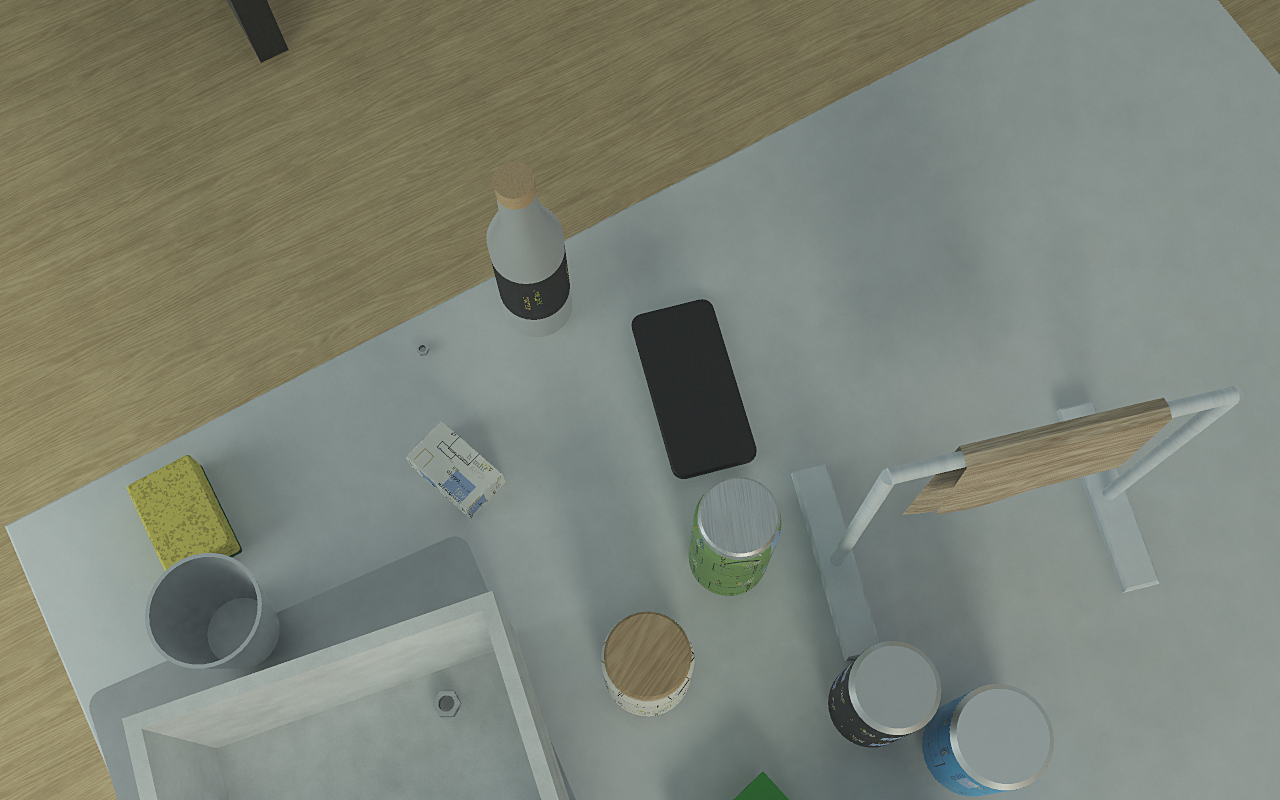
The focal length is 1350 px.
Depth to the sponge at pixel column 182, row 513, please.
About 1.089 m.
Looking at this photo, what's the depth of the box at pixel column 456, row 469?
About 1.106 m.
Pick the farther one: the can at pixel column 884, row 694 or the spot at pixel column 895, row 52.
The spot at pixel column 895, row 52.
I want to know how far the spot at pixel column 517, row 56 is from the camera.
About 2.037 m.
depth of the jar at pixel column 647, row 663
About 0.984 m.
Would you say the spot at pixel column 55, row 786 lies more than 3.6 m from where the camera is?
Nope.
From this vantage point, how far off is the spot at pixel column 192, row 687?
About 1.078 m.
